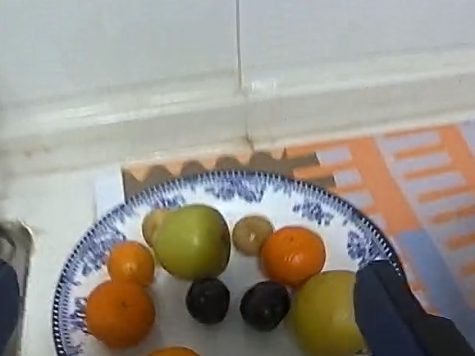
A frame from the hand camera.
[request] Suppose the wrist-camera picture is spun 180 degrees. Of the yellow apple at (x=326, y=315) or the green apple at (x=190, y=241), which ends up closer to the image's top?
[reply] The yellow apple
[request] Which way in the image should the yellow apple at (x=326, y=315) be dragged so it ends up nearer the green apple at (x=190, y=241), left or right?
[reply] Left
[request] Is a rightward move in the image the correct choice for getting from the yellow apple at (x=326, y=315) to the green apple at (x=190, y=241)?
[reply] No
